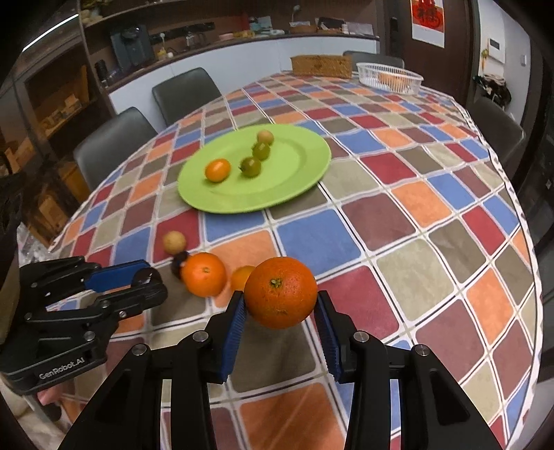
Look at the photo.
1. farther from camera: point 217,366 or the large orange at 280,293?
the large orange at 280,293
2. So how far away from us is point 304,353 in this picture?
~14.6 cm
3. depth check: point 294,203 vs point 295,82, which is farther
point 295,82
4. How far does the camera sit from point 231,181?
~27.7 cm
